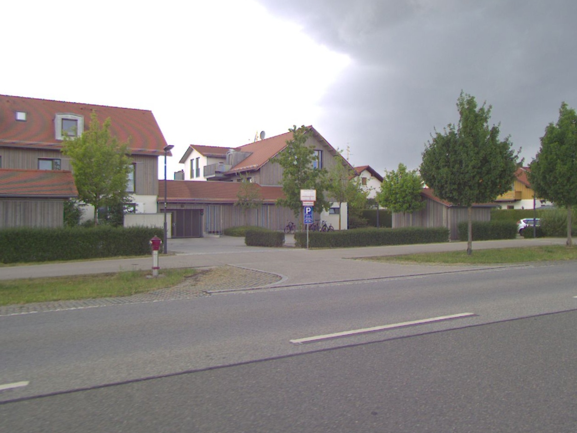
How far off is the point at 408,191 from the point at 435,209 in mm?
2247

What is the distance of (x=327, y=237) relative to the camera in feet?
74.9

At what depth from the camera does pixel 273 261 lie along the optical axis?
1526 cm

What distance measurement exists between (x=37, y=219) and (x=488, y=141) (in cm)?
1789

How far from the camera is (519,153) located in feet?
59.7

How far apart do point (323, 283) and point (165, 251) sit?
9.67m

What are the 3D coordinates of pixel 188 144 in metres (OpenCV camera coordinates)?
(-12.07, -8.36, 53.68)

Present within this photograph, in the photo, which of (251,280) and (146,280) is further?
(146,280)

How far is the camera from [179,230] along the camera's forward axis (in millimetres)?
35328

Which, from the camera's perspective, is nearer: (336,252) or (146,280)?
(146,280)

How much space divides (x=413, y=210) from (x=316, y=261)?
61.2 ft

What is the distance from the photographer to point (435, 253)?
18691mm

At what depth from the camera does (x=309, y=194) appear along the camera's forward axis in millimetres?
21716

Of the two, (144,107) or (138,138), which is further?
(144,107)

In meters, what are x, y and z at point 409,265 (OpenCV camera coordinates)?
(3.46, 1.36, 13.34)

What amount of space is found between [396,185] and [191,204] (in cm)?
1568

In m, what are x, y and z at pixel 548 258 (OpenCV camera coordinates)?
(8.40, 1.31, 15.15)

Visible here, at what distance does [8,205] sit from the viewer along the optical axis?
16711 mm

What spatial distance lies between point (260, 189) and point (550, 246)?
24.1m

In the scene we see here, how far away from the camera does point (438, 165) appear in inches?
735

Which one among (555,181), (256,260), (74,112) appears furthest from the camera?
(74,112)

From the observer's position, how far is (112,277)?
1225cm

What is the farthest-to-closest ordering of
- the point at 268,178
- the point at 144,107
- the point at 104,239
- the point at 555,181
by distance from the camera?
the point at 268,178, the point at 144,107, the point at 555,181, the point at 104,239
